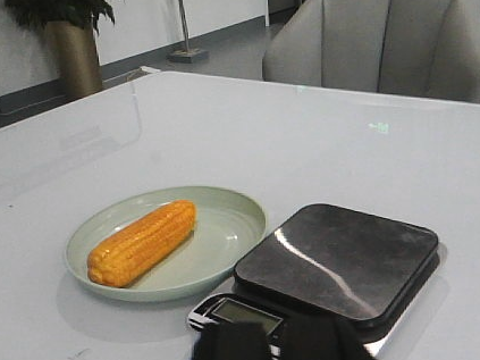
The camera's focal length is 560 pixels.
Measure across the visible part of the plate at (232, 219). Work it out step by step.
True size ≈ 19.3 cm
Edges: (67, 266), (266, 222)
Apparent size = sqrt((266 - 67)^2 + (266 - 222)^2) = 204 px
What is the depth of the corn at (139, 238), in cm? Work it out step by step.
True size ≈ 4.5 cm
Edges: (129, 224), (157, 262)
Apparent size = sqrt((157 - 129)^2 + (262 - 224)^2) = 47 px
Depth = focal length * true size / apparent size = 560 * 4.5 / 47 = 53.6 cm
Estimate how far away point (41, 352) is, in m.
0.454
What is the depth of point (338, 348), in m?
0.103
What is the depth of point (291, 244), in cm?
49.0
